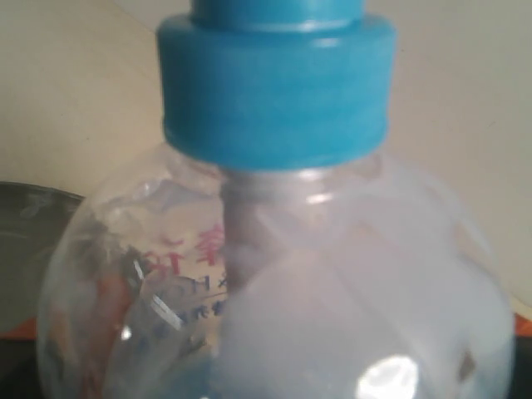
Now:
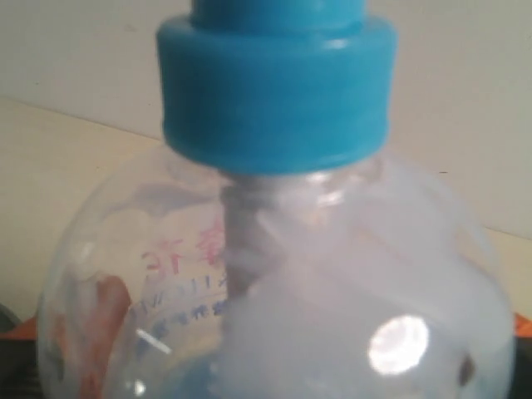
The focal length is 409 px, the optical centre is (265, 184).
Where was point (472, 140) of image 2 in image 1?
out of view
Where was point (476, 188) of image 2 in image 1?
out of view
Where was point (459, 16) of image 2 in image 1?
out of view
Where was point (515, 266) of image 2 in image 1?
out of view
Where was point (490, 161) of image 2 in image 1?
out of view
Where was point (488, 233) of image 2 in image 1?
out of view
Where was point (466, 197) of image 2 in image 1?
out of view
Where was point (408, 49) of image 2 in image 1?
out of view
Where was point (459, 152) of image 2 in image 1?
out of view
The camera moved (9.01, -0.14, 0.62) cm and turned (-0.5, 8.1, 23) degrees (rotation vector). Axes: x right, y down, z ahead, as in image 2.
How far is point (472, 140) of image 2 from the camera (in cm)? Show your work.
Match in image 1: out of view, so can't triangulate
Estimated depth: about 32.3 cm
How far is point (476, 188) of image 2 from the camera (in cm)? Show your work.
Match in image 1: out of view, so can't triangulate
Estimated depth: about 34.3 cm
